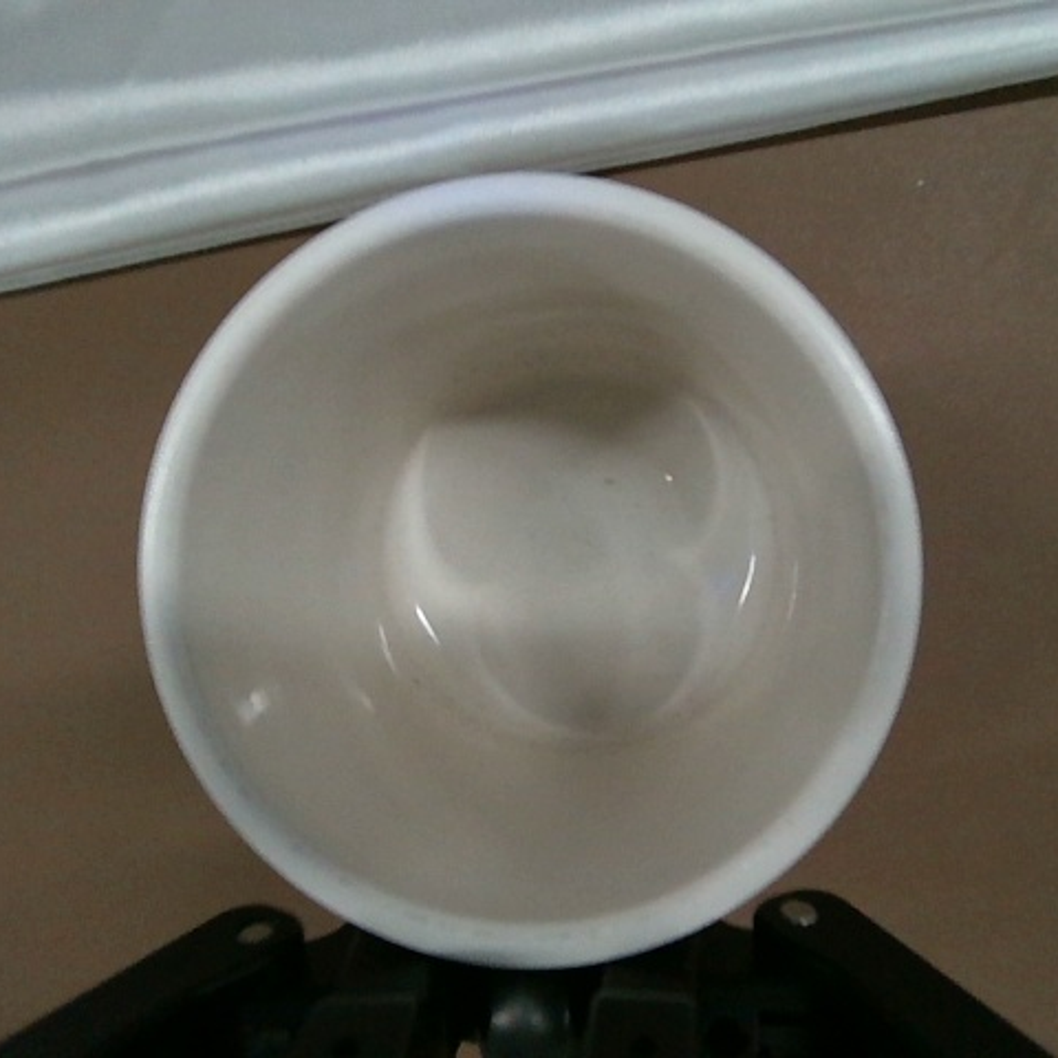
the white mug at column 530, row 530 span across: 9.7 centimeters
the white mug at column 530, row 530 depth (from camera): 17.9 centimeters
3D distance between the white mug at column 530, row 530 and the white cloth at column 69, row 137: 14.7 centimeters
